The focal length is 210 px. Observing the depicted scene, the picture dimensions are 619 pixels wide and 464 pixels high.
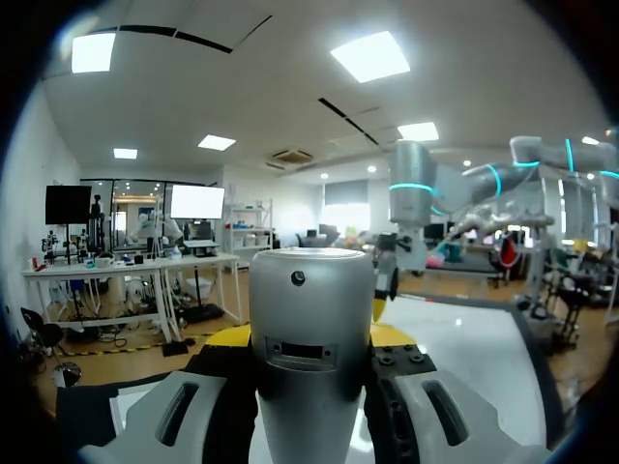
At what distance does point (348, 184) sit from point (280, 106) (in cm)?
364.5

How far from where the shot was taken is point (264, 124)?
273.6cm

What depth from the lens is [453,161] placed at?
3.406 metres

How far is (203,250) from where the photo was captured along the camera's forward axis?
1928 mm

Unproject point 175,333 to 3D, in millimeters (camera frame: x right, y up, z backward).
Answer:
(-1279, -866, -1427)

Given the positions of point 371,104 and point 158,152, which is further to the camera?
point 158,152

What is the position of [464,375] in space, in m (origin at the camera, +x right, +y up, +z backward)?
(0.284, -0.258, -0.241)

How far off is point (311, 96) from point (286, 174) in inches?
131.67

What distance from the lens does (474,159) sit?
3065mm

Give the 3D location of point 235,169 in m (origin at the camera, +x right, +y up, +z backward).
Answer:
(-1.983, 1.757, -4.694)

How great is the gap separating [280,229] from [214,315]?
3866 mm

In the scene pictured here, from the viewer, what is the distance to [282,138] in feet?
10.882

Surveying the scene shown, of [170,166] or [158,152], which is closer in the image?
[158,152]

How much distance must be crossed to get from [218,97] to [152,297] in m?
2.668

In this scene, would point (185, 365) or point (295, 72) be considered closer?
point (185, 365)

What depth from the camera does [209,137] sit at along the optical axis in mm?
2891

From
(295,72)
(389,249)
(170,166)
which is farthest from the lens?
(170,166)

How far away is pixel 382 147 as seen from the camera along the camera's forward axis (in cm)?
359.0

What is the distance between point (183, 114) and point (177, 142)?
3.453 ft

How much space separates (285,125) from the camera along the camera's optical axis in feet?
9.233

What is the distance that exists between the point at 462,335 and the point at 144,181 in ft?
20.734

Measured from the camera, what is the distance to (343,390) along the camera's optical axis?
0.065 m

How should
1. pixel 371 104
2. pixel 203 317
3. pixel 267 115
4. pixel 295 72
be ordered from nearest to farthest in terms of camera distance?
1. pixel 295 72
2. pixel 203 317
3. pixel 371 104
4. pixel 267 115
